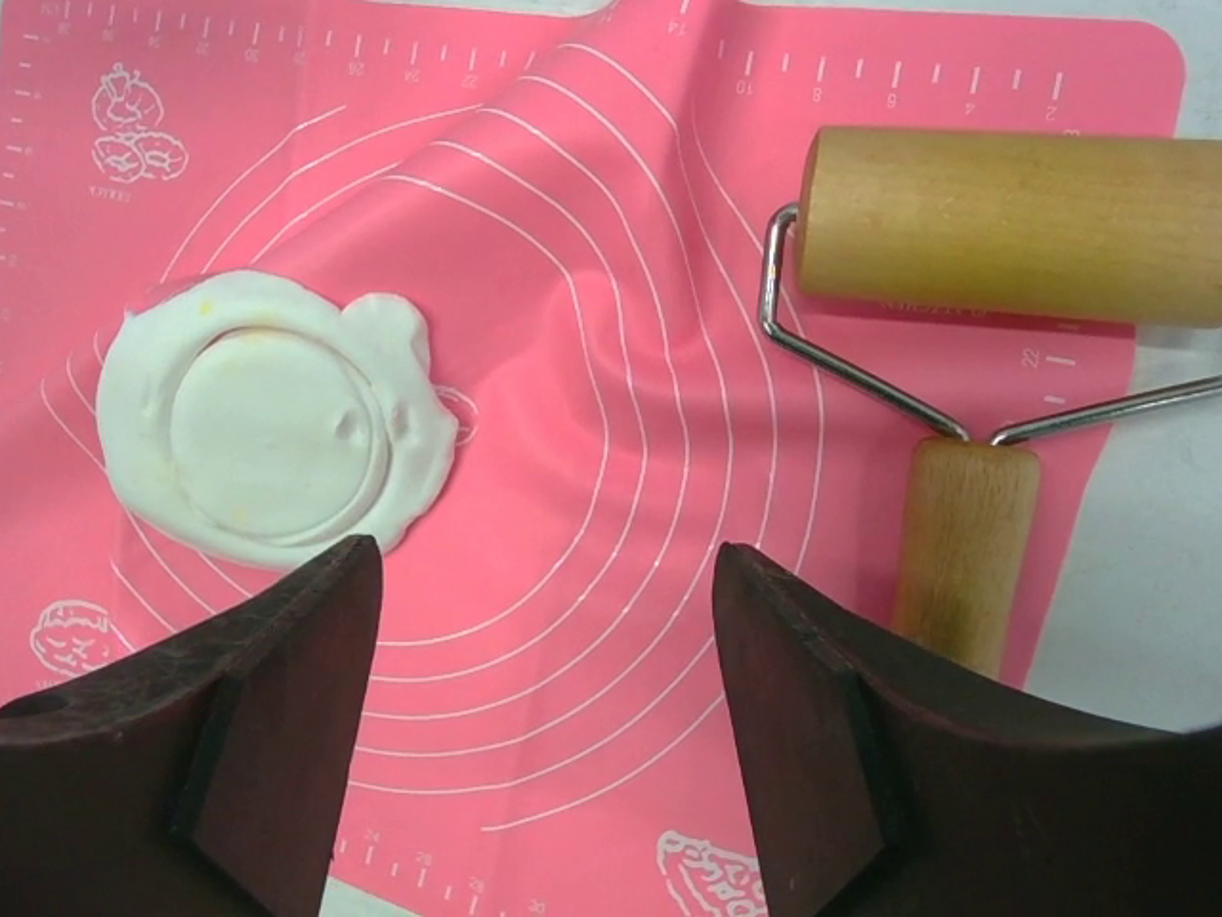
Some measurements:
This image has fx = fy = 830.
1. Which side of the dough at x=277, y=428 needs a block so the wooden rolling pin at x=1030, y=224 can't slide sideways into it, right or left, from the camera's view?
Right
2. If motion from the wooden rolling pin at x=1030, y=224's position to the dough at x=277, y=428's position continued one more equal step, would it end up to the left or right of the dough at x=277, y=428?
Left
